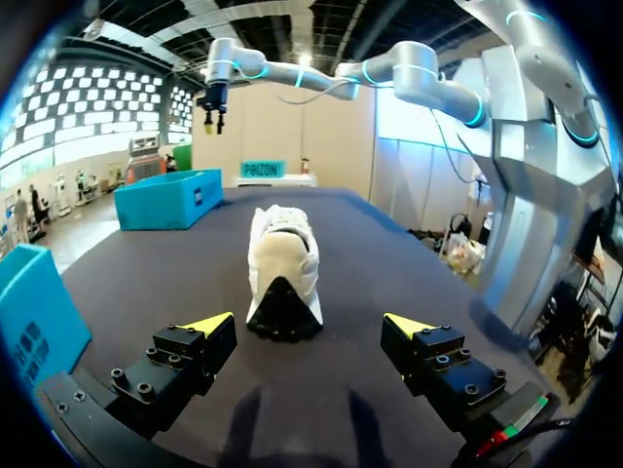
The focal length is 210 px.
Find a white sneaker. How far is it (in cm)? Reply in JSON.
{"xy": [282, 244], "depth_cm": 19.1}
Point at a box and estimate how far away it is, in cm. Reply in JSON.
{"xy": [171, 200], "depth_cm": 46.7}
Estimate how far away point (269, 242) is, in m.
0.191
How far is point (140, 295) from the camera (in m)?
0.244
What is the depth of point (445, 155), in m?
2.041
